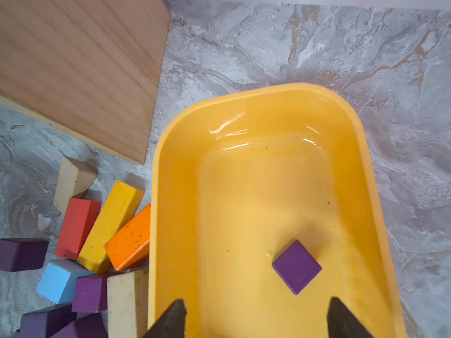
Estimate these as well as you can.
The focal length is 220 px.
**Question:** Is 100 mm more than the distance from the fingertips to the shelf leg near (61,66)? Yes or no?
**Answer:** no

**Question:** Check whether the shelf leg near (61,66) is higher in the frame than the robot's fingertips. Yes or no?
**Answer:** yes

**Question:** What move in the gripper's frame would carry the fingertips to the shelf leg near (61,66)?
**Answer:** left: 144 mm, up: 92 mm, forward: 118 mm

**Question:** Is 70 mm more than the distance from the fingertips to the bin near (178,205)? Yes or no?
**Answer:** no

